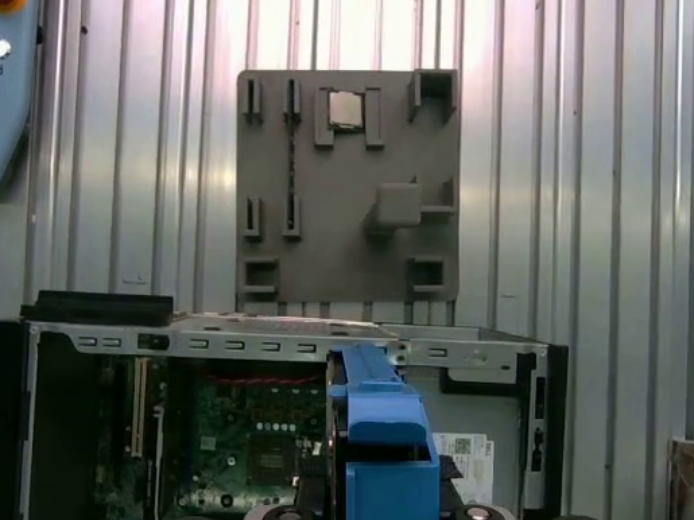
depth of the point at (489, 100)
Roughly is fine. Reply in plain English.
About 0.52 metres from the camera.

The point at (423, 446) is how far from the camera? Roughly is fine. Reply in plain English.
0.13 metres, roughly.

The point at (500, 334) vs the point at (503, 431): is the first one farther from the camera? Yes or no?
yes

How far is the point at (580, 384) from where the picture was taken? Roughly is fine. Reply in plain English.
0.51 metres, roughly.

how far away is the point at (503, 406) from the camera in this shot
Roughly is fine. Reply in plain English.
Maybe 0.35 metres.

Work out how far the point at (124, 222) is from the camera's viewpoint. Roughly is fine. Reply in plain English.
Roughly 0.50 metres from the viewpoint.

